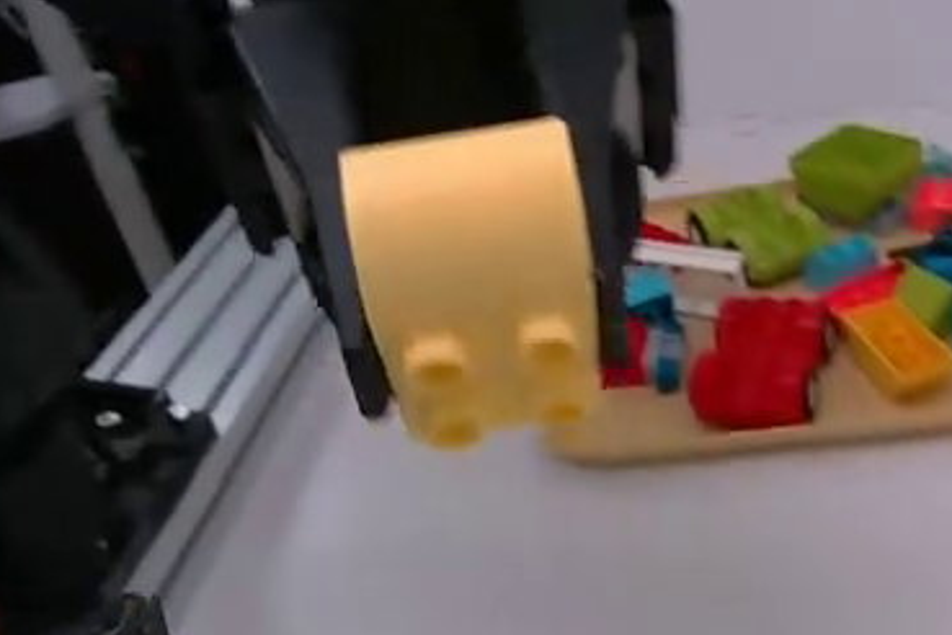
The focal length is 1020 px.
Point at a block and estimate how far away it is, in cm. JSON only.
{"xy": [468, 262], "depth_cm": 13.4}
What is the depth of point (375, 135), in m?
0.176
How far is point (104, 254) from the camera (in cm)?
146.5
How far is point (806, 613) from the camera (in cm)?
40.9
